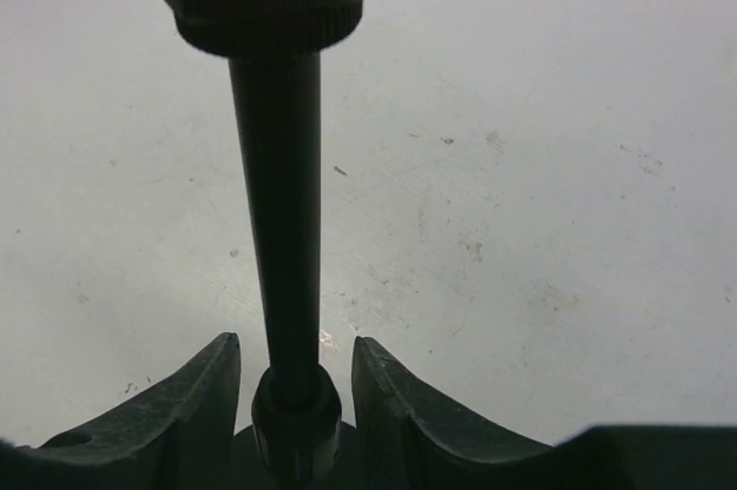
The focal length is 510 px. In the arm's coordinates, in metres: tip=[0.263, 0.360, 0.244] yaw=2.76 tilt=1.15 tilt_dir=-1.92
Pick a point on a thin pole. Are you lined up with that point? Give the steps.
Thin pole: pixel (277, 212)
Spot straight below the gripper: (293, 344)
Offset right in the picture ≈ 0.003 m
Offset up in the picture ≈ 0.015 m
Picture right, in the arm's axes = (cos(yaw), sin(yaw)) = (cos(2.76), sin(2.76)) = (-0.928, 0.372)
Picture up, in the arm's axes = (-sin(yaw), cos(yaw)) = (-0.372, -0.928)
Move = offset right × picture right + offset up × picture up = 0.003 × (-0.928, 0.372) + 0.015 × (-0.372, -0.928) = (-0.008, -0.013) m
New position = tip + move = (0.263, 0.360) + (-0.008, -0.013) = (0.255, 0.347) m
Length of the move = √((-0.008)² + (-0.013)²) = 0.015 m
Lined up (within 0.02 m)? 0.015 < 0.02, so yes
